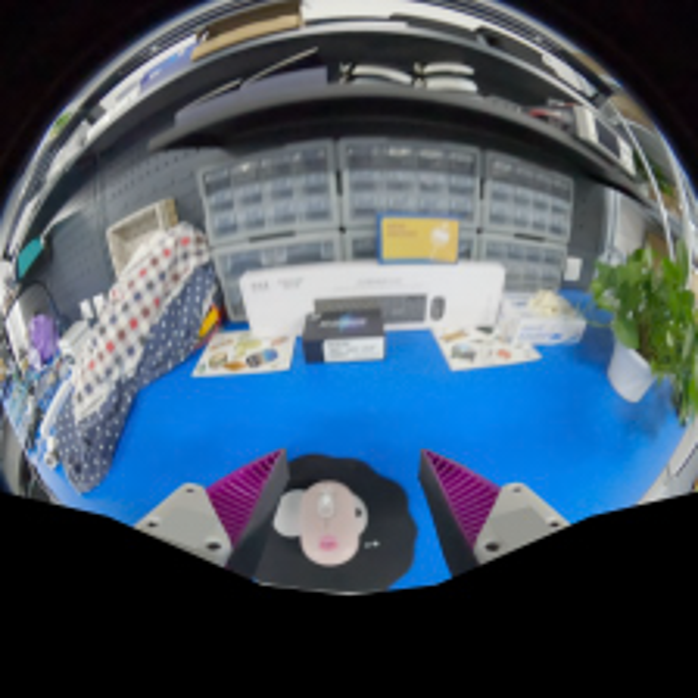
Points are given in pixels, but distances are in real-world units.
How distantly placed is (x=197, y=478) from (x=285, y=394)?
19.9cm

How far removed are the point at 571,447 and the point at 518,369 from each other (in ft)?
0.63

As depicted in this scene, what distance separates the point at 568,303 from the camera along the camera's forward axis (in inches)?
19.85

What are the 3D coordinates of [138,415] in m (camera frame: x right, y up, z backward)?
(-0.408, -0.131, -0.393)

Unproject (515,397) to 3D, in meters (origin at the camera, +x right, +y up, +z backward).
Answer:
(0.275, -0.082, -0.386)

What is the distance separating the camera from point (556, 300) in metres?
0.47

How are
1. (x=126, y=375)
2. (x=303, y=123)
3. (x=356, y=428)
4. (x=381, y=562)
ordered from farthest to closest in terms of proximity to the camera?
(x=303, y=123) > (x=126, y=375) > (x=356, y=428) > (x=381, y=562)

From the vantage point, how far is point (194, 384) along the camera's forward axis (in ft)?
1.51

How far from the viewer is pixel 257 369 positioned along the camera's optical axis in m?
0.49

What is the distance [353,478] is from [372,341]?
0.777ft

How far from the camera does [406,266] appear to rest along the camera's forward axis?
48.2 centimetres

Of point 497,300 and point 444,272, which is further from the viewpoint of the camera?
point 497,300

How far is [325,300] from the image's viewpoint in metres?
0.52

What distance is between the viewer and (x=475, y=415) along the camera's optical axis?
36.8cm

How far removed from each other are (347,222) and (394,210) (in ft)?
0.31

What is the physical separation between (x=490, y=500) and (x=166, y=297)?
2.054 ft

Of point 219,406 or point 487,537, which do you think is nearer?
point 487,537

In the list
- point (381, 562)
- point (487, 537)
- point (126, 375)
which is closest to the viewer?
point (487, 537)

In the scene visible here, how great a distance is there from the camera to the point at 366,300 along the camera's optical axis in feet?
1.72

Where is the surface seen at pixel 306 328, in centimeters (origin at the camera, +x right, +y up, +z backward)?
(-7.8, 3.5, -49.2)

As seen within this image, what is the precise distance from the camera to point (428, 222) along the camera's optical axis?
0.43 metres

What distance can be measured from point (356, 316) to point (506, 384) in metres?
0.30

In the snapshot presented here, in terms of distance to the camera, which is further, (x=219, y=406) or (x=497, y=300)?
(x=497, y=300)
